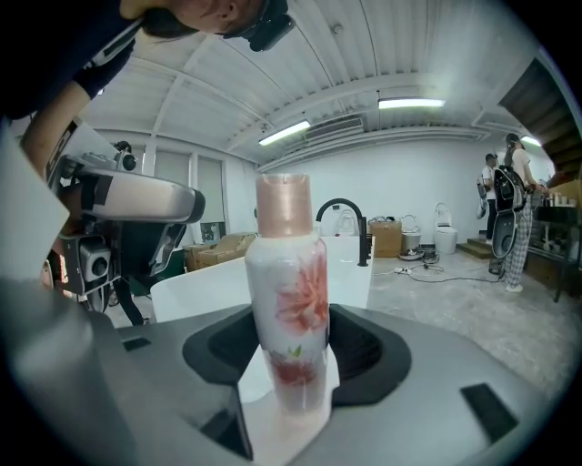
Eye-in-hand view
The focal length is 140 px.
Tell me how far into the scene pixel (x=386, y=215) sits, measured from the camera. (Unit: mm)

2864 mm.

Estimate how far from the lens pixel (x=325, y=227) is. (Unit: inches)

145.1 in.

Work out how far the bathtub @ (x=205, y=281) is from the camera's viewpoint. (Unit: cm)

51.4 cm.

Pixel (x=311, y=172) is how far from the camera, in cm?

363.0 cm.

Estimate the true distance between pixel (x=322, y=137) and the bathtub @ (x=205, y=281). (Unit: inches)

136.8 in.

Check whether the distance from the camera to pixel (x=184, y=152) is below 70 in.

No.

